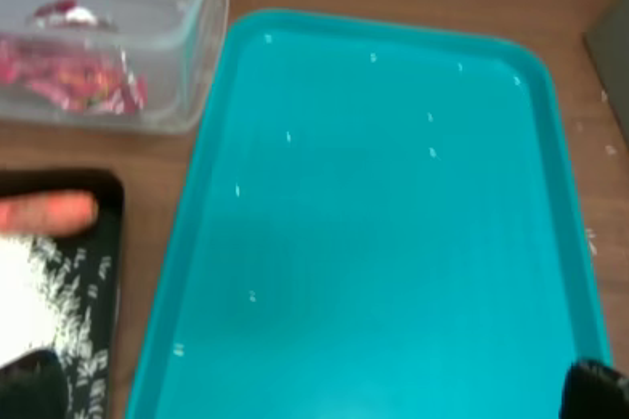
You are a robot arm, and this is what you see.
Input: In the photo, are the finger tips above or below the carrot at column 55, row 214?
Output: below
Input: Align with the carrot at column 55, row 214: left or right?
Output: left
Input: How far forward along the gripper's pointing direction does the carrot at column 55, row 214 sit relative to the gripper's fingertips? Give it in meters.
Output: 0.235 meters
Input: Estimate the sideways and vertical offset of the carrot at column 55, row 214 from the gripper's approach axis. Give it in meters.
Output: left: 0.174 meters, down: 0.093 meters
